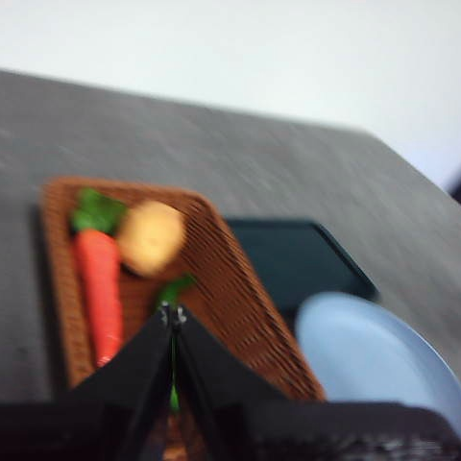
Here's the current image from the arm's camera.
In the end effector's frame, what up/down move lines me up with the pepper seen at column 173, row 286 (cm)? down by 13.2 centimetres
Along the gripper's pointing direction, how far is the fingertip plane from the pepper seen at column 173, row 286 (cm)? roughly 27.3 centimetres
